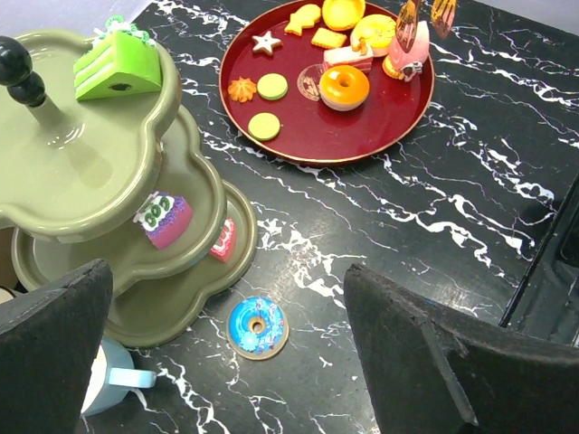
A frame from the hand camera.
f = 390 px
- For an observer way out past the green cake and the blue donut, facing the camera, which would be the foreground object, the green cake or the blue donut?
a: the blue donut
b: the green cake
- a: the blue donut
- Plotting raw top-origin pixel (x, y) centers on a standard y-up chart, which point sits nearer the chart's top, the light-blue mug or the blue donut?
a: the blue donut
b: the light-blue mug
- b: the light-blue mug
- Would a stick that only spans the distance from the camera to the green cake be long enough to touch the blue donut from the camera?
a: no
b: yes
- a: no
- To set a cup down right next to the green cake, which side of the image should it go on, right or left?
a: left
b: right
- a: left
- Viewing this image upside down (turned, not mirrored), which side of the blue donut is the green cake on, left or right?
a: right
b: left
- a: right
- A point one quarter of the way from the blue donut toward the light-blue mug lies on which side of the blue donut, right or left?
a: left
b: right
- a: left
